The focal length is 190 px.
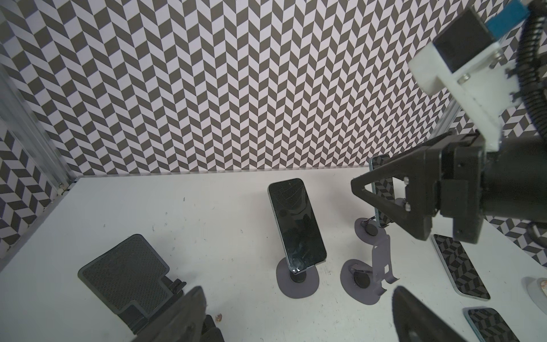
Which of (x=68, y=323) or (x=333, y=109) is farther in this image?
(x=333, y=109)

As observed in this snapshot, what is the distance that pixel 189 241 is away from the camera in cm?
39.7

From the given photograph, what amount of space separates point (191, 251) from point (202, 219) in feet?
0.256

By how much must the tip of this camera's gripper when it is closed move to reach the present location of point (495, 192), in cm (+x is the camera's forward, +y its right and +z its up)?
(4.0, 14.2, 4.7)

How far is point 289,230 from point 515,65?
29.3 cm

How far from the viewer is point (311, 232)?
339 mm

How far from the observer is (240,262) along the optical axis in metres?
0.380

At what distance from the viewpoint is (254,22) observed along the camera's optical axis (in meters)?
0.415

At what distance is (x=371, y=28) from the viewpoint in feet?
1.585

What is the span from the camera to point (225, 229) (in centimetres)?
43.1

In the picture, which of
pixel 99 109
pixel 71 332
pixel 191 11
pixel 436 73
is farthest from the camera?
pixel 99 109

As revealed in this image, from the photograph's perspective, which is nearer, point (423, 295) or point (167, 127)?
point (423, 295)

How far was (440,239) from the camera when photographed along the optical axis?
49.7 cm

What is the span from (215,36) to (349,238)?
52.1 centimetres

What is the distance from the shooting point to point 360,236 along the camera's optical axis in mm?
477

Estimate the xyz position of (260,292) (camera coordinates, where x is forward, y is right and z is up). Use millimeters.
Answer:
(344, -59, -180)

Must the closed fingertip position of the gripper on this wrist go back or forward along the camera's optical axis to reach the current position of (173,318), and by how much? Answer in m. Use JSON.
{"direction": "back", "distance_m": 0.023}

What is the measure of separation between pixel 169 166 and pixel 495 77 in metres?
0.656

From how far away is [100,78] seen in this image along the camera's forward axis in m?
0.404

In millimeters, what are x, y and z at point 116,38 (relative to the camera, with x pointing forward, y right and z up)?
(375, -345, 267)

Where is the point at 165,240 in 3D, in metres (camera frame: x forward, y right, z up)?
(0.391, -0.263, -0.106)

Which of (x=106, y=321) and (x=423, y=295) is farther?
(x=423, y=295)

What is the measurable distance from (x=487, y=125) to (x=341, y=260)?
1.130 ft

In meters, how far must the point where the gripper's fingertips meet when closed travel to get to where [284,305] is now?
0.281

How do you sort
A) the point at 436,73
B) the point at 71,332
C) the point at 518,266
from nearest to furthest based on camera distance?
1. the point at 436,73
2. the point at 71,332
3. the point at 518,266

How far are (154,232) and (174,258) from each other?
0.084m

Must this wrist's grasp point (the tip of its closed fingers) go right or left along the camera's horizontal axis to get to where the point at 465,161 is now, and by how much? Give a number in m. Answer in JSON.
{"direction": "right", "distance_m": 0.115}
